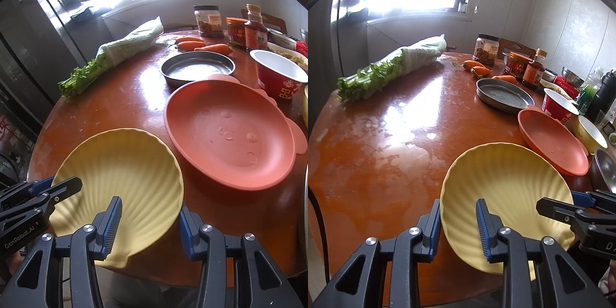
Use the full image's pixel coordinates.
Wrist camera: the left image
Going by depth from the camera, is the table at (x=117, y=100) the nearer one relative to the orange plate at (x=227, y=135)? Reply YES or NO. NO
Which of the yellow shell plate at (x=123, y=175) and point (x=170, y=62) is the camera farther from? Point (x=170, y=62)
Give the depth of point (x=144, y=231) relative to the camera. 11.2 centimeters
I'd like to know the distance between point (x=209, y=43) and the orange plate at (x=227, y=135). 39.6 centimeters
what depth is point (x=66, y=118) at 29.3 centimeters
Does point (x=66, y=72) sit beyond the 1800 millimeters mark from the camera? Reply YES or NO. NO
